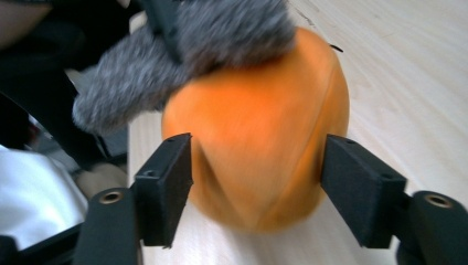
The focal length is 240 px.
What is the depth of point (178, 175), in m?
0.08
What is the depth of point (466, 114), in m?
0.21
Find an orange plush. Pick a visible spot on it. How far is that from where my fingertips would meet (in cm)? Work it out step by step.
Where the fingertips would meet: pixel (252, 146), depth ≈ 11.2 cm
Orange plush: pixel (258, 113), depth ≈ 11.1 cm
Ahead = object depth − fingertip depth = 11.1 − 11.2 = -0.1 cm
Right of the fingertips ≈ 0.3 cm
Down from the fingertips ≈ -1.5 cm
Total distance = √(ahead² + right² + down²) = √((-0.1)² + 0.3² + (-1.5)²) = 1.5 cm
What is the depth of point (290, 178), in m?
0.11
